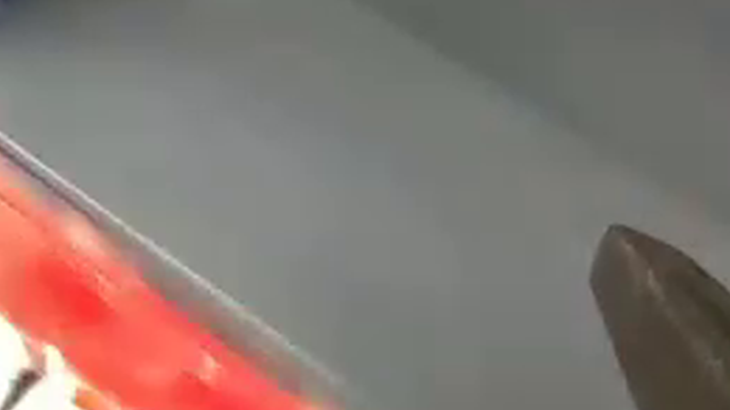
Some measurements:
1. If you stretched a string from point 473,65 straight to point 169,175, how long would it be?
a. 238 mm
b. 122 mm
b.
2. Estimate how far from the lens point 1,206 is.
a. 252 mm
b. 124 mm
a.
3. dist point 161,82 to point 57,172?
a. 50 mm
b. 88 mm
c. 16 mm
d. 29 mm
a.
4. What's the distance to point 57,172 from the camera position?
a. 615 mm
b. 396 mm
c. 256 mm
d. 165 mm
c.
5. Which one is farther, camera-wise: point 473,65 or point 161,82?
a. point 161,82
b. point 473,65
b.
6. distance camera point 501,321
a. 439 mm
b. 272 mm
c. 169 mm
b.
